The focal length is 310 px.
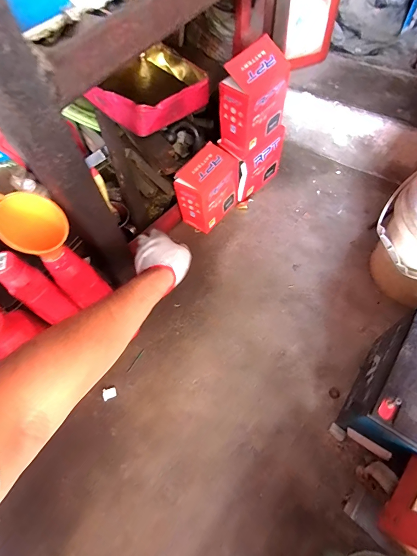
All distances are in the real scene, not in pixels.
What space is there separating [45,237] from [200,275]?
352 millimetres

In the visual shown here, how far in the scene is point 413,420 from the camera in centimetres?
38.1

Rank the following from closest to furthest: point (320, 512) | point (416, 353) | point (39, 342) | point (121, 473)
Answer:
point (39, 342) < point (416, 353) < point (320, 512) < point (121, 473)

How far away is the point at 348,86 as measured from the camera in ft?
2.483

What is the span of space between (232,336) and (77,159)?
42.3 centimetres

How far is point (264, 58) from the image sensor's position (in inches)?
22.92

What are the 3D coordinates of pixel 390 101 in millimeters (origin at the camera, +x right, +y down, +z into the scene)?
(424, -410, 718)

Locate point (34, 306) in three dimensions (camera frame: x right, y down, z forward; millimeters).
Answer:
(-270, 44, 478)

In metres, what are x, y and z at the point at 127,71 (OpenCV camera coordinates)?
(-0.218, -0.558, 0.832)

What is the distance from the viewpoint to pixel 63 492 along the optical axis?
529 mm

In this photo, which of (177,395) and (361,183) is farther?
(361,183)

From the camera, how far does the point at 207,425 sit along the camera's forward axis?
0.558 m

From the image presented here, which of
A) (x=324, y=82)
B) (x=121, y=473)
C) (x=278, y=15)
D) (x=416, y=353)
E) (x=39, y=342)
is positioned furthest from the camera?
(x=324, y=82)

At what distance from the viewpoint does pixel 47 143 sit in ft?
1.141

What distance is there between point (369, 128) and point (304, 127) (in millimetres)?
165

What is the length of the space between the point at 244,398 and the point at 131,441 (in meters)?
0.218

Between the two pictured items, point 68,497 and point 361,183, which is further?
point 361,183

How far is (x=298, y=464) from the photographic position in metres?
0.519

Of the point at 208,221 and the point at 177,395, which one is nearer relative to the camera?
the point at 177,395

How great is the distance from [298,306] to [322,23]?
2.184 feet

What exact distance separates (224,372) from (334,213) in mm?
480

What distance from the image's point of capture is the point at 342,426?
53.5 cm

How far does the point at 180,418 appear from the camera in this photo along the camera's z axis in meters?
0.568
